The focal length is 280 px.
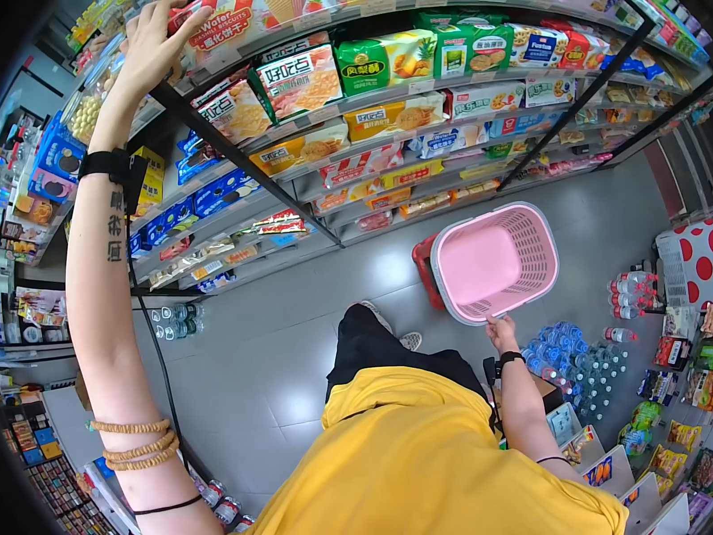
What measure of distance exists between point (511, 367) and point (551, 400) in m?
0.852

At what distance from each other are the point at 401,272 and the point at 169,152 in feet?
4.565

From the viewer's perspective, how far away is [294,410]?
1.512m

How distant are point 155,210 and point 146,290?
29.60 inches

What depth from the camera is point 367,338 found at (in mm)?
667

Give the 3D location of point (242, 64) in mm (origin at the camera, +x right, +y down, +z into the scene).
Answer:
(-205, -338, 340)

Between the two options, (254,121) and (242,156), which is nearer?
(254,121)

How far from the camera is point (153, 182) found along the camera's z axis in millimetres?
477

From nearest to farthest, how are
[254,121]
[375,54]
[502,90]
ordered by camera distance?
[375,54] < [254,121] < [502,90]

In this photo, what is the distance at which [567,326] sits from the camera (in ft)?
4.168

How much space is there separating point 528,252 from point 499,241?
5.06 inches

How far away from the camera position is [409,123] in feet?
1.839

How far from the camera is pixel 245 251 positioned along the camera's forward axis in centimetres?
117.5

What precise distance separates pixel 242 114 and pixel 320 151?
224 mm

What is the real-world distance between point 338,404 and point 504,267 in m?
0.827

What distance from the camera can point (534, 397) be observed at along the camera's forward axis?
41.5 cm

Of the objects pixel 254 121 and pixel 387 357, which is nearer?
pixel 254 121

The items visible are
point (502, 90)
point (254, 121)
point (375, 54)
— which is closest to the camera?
point (375, 54)

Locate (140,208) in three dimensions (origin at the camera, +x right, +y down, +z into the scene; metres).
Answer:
(-0.498, -0.127, 0.471)

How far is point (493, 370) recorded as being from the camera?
1.894 ft

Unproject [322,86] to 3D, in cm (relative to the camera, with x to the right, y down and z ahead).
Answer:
(-6.5, -30.0, 38.6)

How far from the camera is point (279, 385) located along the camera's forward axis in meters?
1.503

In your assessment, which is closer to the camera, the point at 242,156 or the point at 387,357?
the point at 242,156
